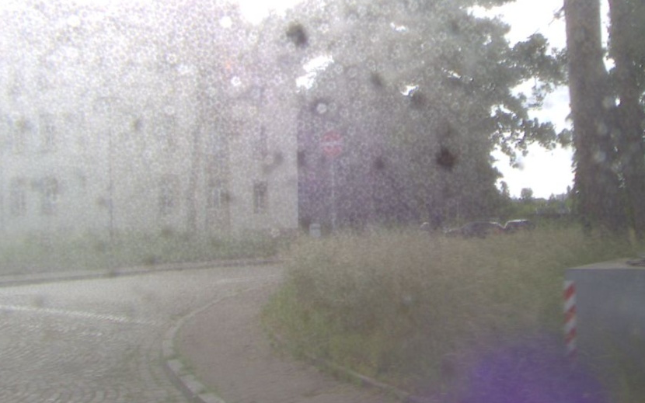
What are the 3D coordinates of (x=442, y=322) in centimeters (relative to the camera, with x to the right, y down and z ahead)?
(113, 110, 708)

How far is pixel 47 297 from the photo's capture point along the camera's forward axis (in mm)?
16546

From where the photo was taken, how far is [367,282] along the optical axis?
332 inches

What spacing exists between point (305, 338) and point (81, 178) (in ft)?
125

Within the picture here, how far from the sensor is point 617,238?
31.1ft

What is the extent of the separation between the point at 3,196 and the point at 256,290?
35914mm

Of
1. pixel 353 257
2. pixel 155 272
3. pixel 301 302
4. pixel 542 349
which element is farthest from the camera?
pixel 155 272

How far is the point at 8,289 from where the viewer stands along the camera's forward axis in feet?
60.6

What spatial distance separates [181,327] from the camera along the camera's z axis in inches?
438

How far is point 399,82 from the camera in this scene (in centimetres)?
2093

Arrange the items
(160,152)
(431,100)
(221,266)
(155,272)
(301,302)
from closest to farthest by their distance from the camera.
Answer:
(301,302)
(431,100)
(155,272)
(221,266)
(160,152)

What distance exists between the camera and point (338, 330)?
8.34 m

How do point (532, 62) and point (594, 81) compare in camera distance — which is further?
point (532, 62)

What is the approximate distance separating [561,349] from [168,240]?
26.2 metres

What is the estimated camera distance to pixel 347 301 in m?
8.40

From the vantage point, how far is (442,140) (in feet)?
70.0

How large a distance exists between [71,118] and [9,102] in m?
5.90

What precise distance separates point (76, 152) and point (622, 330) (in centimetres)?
4289

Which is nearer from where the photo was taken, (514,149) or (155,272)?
(514,149)

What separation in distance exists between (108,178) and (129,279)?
2298cm

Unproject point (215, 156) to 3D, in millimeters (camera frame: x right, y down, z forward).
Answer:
(-6743, -2744, 49339)

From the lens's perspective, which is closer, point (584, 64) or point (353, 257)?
point (353, 257)

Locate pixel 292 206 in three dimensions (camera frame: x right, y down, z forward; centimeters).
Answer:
(-208, 39, 5561)
